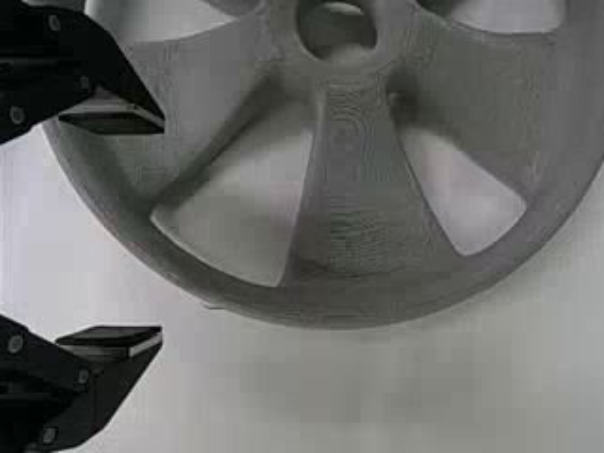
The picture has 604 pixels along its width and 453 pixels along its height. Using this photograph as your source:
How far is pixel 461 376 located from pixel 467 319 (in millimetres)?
32

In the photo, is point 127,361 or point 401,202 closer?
point 127,361

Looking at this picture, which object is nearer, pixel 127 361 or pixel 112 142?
pixel 127 361

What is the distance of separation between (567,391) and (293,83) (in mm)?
230

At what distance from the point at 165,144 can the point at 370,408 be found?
0.598 feet

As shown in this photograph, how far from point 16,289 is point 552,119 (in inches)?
12.26

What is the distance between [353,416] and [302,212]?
118 millimetres

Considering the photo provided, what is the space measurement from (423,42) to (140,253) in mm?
172

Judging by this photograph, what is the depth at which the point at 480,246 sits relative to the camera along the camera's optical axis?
225mm

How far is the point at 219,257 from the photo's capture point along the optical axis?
234 millimetres

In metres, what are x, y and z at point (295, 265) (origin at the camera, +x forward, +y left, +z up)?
(0.213, 0.003, -0.020)

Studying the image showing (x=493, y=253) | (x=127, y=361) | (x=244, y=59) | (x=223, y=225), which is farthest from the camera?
(x=223, y=225)

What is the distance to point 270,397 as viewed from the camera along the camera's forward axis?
22.8 centimetres

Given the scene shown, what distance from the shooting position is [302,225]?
8.36 inches

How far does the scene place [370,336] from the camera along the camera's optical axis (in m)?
0.229

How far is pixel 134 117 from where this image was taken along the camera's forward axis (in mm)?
145

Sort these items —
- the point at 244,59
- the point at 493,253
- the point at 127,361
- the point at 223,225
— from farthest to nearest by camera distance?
1. the point at 223,225
2. the point at 244,59
3. the point at 493,253
4. the point at 127,361

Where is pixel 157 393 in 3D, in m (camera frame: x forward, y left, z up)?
(0.232, 0.079, -0.093)

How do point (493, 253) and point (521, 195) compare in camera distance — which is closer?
point (493, 253)

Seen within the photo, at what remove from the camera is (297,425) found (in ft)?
0.741

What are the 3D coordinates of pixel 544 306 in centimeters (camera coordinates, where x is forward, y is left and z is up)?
(22.4, -14.1, -4.7)

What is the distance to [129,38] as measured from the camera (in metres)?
0.245

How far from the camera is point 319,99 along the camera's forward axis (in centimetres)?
20.5
